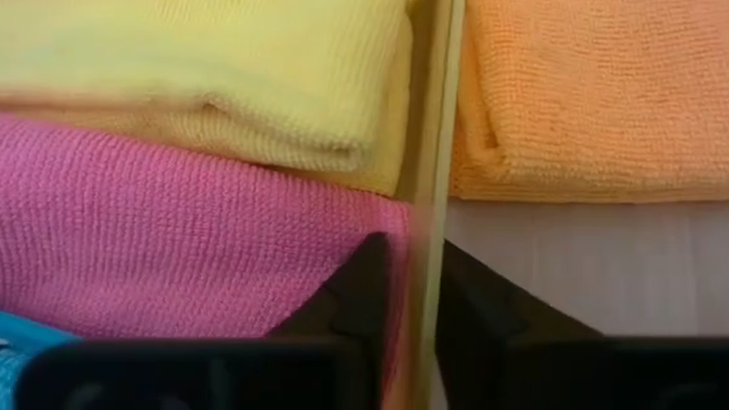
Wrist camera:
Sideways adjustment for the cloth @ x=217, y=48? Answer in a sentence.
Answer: In the left-right direction, the cloth @ x=217, y=48 is displaced from the claw by 4.9 centimeters left.
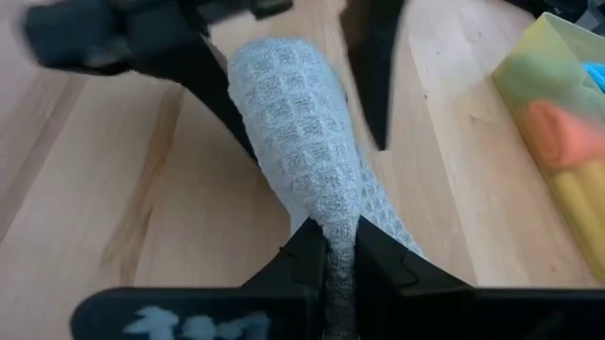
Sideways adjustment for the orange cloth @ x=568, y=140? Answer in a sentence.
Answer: In the left-right direction, the orange cloth @ x=568, y=140 is displaced from the claw by 20.1 centimeters right.
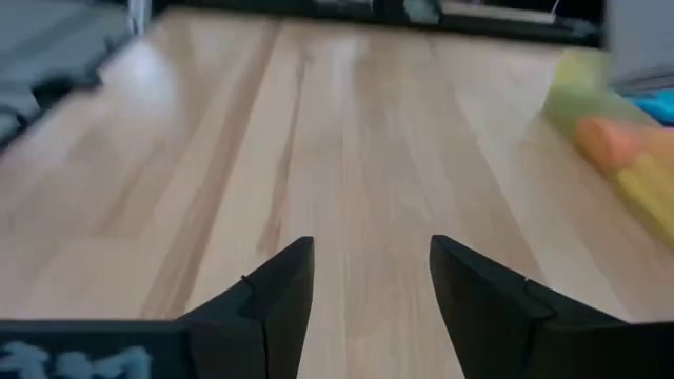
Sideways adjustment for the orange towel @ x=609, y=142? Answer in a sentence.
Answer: In the left-right direction, the orange towel @ x=609, y=142 is displaced from the claw by 23.7 centimeters right.
